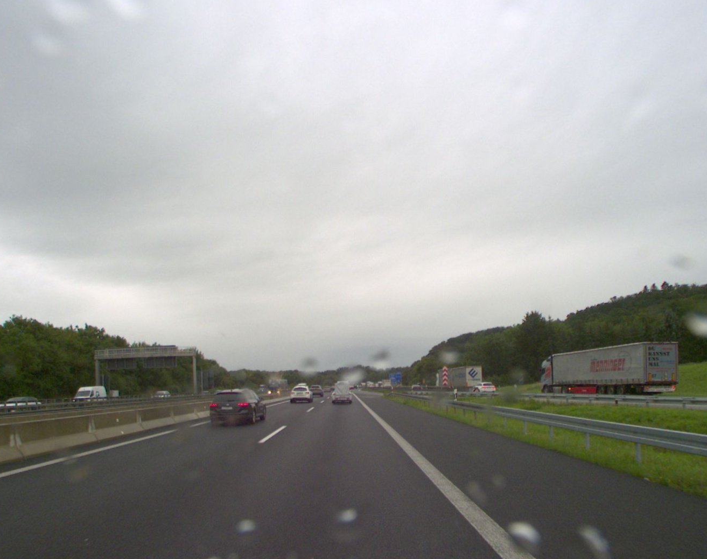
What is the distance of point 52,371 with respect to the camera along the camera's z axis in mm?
73707

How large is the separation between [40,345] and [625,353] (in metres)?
74.2

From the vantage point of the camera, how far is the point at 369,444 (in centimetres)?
1301

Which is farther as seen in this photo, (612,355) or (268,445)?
(612,355)

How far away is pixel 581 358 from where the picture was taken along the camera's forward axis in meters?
46.4

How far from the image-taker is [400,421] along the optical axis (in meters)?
21.1

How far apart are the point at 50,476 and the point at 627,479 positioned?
9686mm

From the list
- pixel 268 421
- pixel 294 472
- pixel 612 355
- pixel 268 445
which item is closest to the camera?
pixel 294 472

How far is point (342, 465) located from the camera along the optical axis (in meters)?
9.48

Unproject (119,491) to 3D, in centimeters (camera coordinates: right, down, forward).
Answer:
(-352, 309, 724)

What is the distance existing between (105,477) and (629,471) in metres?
9.10

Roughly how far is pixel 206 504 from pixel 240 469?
2880mm

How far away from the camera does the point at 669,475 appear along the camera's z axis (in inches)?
310

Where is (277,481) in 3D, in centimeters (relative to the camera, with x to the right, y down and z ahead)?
(-125, 320, 798)

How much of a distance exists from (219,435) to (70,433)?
4.34 m

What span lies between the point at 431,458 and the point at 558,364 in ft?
145

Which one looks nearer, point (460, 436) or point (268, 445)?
point (268, 445)

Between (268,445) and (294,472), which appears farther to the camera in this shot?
(268,445)

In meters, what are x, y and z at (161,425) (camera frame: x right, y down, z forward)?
(-7.51, 5.56, 19.42)

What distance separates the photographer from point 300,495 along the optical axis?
6947mm

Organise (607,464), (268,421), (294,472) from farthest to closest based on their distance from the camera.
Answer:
(268,421) > (607,464) > (294,472)

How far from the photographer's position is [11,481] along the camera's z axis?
8.16 m

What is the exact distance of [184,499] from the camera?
6657 millimetres
